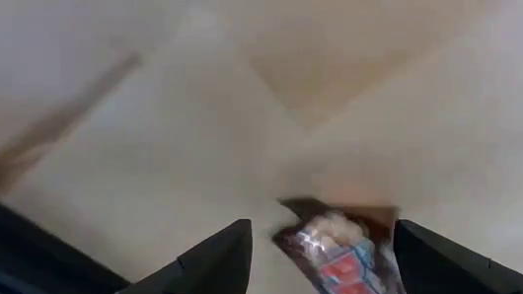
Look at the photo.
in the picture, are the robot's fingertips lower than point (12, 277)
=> no
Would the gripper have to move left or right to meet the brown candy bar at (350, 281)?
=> right
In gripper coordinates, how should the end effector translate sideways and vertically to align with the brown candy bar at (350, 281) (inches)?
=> right: 0.4, down: 1.1
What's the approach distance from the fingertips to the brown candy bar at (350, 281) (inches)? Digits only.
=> 0.5
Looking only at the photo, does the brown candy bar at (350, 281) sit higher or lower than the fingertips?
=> lower
